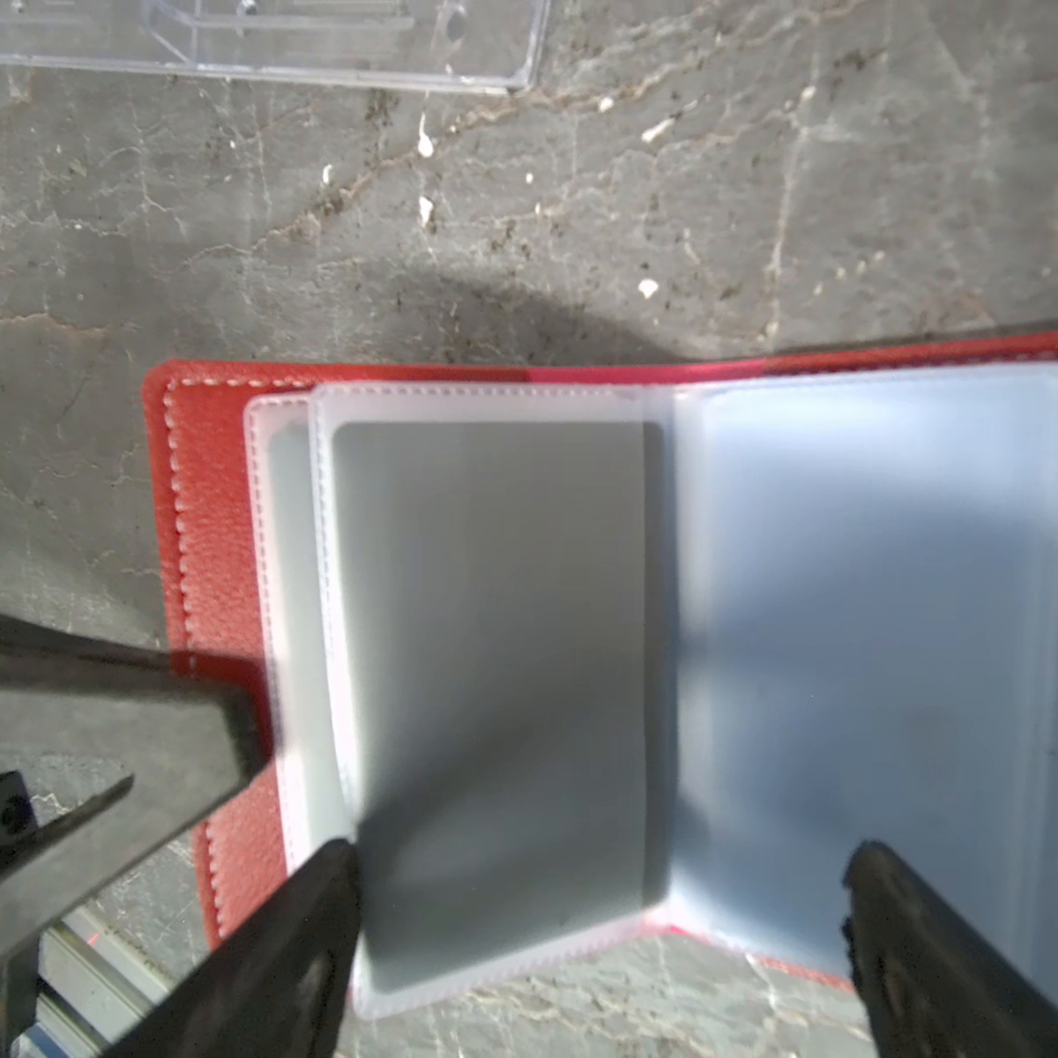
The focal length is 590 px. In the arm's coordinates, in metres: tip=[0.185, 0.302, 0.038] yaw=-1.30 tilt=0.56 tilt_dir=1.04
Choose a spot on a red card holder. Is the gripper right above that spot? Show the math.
Red card holder: pixel (197, 394)
Where the gripper would land: (634, 822)
Gap right in the picture ≈ -0.057 m
Gap up in the picture ≈ 0.070 m
Picture right, in the arm's axes = (cos(yaw), sin(yaw)) = (cos(-1.30), sin(-1.30)) = (0.267, -0.964)
Picture up, in the arm's axes = (-sin(yaw), cos(yaw)) = (0.964, 0.267)
Move = gap right * picture right + gap up * picture up = -0.057 * (0.267, -0.964) + 0.070 * (0.964, 0.267) = (0.052, 0.074) m
Target = tip + move = (0.185, 0.302) + (0.052, 0.074) = (0.237, 0.376) m
Length of the move = sqrt(0.052^2 + 0.074^2) = 0.090 m
Lined up (within 0.02 m)? 0.090 >= 0.02, so no
